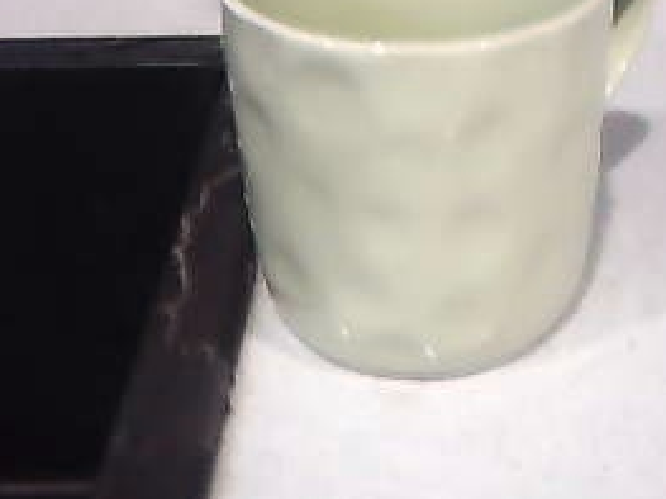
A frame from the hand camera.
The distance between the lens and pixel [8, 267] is 0.466 meters.
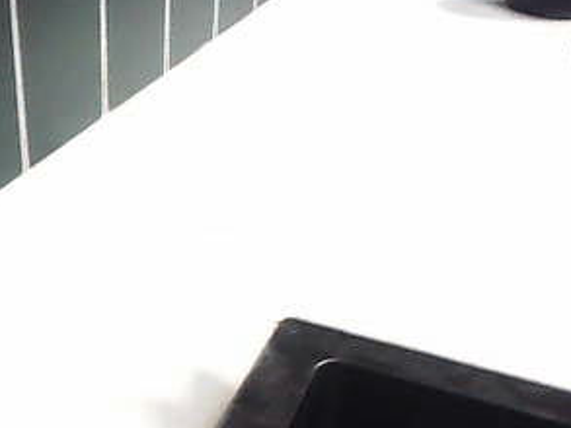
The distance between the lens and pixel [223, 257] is 0.450 meters.
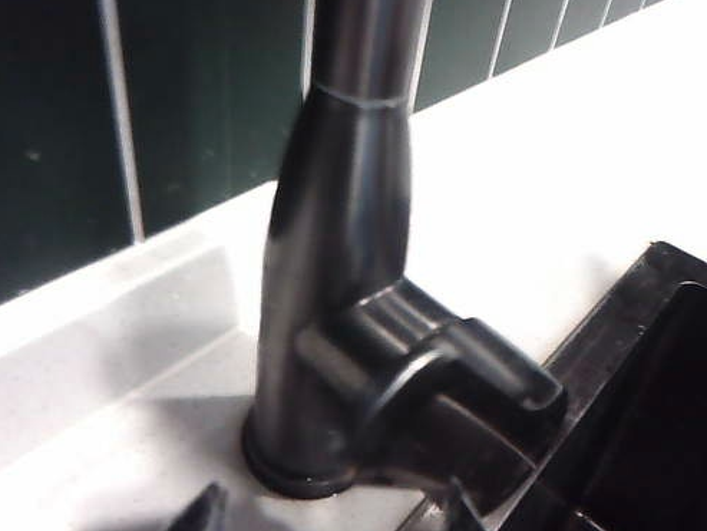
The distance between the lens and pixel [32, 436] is 0.222 meters.
